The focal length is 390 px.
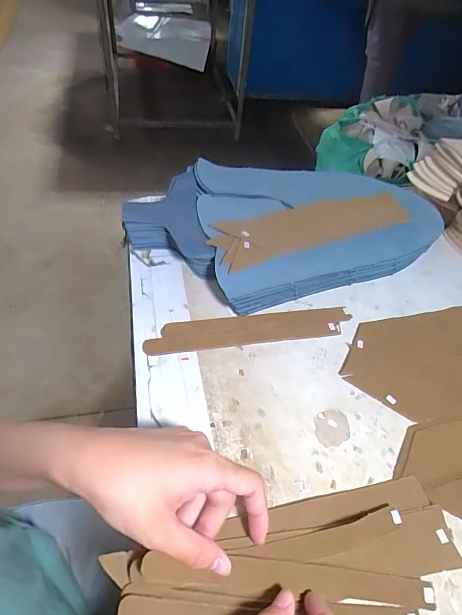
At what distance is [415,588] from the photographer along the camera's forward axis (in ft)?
0.86

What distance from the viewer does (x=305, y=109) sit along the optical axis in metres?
2.41

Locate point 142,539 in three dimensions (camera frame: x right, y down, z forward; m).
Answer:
(-0.051, 0.133, 0.223)

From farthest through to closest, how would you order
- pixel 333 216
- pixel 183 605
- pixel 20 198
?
pixel 20 198 > pixel 333 216 > pixel 183 605

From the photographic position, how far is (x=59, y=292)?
1466 millimetres

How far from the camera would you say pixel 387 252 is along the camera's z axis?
0.44 meters

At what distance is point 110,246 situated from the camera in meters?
1.68

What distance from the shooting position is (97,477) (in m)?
0.23

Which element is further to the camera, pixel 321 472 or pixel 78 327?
pixel 78 327

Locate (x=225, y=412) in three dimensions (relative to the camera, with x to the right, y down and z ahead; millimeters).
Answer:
(-5, 90, 334)

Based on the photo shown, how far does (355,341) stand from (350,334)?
0.01 metres

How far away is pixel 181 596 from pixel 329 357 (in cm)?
23.0

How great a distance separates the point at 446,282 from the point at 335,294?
0.471 feet

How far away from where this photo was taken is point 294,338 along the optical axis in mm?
393

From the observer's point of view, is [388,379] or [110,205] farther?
[110,205]

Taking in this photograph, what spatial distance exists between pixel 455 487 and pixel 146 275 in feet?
1.13

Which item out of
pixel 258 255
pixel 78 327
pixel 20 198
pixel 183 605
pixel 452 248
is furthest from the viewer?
pixel 20 198

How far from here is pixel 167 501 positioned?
23.2 centimetres

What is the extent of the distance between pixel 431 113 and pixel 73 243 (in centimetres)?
142.8

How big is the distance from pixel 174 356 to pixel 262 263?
132mm

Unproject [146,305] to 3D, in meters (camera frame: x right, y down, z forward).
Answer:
(-0.087, -0.002, 0.400)

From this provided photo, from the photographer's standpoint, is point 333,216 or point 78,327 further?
point 78,327

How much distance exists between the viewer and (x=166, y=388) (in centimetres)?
34.3
